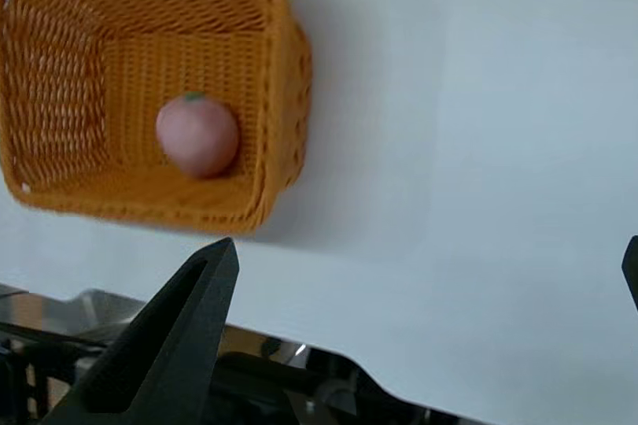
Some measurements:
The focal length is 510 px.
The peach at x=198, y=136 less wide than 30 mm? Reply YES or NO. NO
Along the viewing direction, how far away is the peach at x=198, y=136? 421 mm
